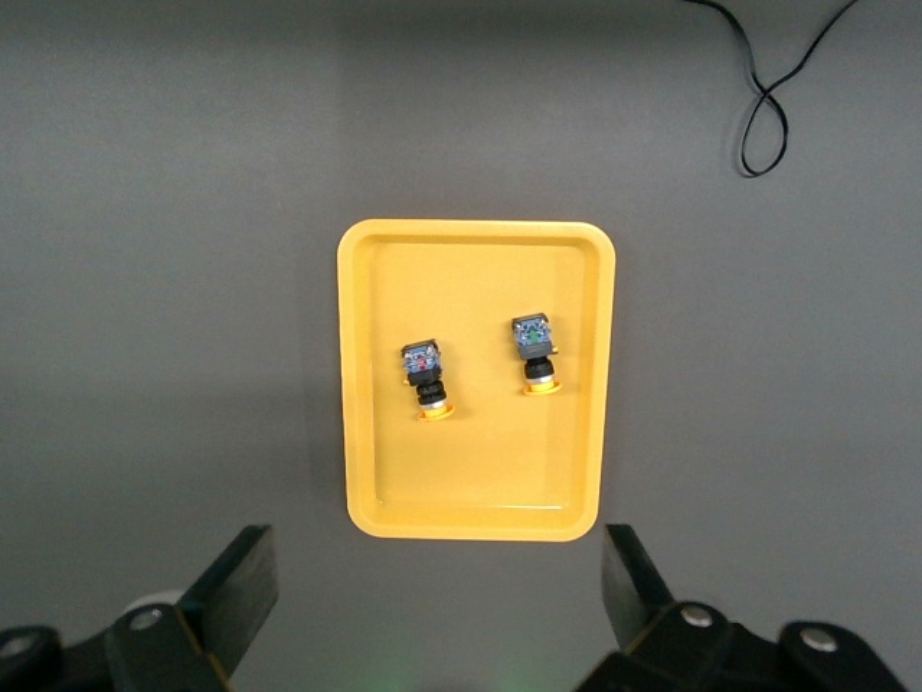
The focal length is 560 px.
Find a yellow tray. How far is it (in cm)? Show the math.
Pixel: (507, 469)
Endpoints: (472, 538), (477, 223)
Size in pixels = sqrt((477 - 472)^2 + (538 - 223)^2) = 315 px
Real size ≈ 33.2 cm
Distance = focal length * real size / size in pixels = 560 * 33.2 / 315 = 59.0 cm
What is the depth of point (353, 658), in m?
0.666
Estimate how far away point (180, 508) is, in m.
0.629
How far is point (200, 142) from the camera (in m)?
0.541
